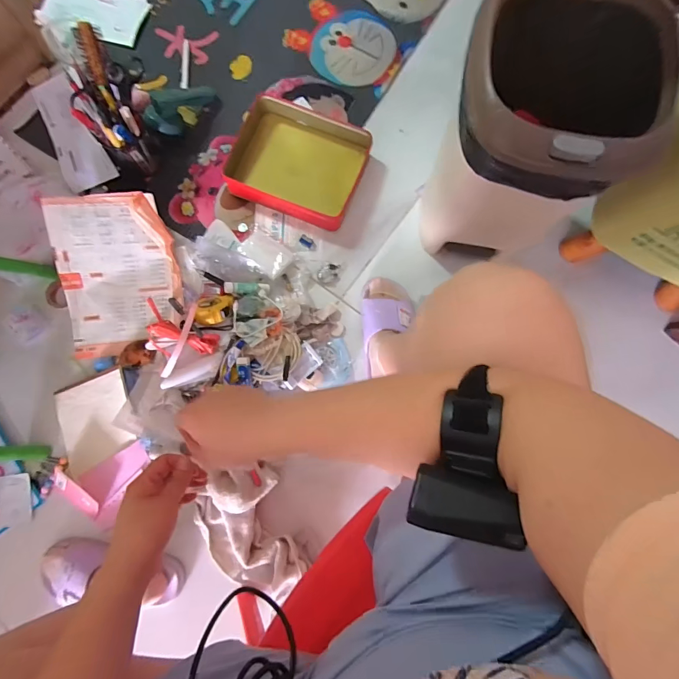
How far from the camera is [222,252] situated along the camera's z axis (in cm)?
69.8

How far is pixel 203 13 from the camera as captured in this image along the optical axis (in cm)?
84.5

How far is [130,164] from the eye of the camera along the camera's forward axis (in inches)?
29.93

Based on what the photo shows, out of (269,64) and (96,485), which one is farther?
(269,64)

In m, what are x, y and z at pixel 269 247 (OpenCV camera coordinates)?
(-0.134, -0.177, 0.737)

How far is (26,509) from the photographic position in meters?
0.703

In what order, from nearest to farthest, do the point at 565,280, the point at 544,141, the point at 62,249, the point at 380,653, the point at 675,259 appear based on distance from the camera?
the point at 380,653, the point at 544,141, the point at 675,259, the point at 62,249, the point at 565,280

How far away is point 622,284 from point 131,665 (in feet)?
3.066

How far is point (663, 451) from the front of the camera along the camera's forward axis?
0.183 m

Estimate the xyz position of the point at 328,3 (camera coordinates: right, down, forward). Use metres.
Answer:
(-0.024, -0.754, 0.861)

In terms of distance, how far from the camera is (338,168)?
30.43 inches

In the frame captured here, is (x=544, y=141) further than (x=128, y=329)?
No

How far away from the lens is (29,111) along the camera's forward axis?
79.2 cm

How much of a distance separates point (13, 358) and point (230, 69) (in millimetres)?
731

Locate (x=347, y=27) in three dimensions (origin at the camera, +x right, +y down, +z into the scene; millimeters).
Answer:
(18, -690, 850)

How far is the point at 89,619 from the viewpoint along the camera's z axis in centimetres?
28.6

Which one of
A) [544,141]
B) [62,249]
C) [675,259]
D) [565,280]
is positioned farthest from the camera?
[565,280]

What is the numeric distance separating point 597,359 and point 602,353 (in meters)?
0.018

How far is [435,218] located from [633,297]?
444 mm

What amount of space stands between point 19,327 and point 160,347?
28.5cm

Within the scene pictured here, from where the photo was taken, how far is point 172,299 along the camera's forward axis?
723mm

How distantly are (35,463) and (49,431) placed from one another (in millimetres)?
59

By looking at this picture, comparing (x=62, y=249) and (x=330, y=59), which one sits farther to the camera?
(x=330, y=59)
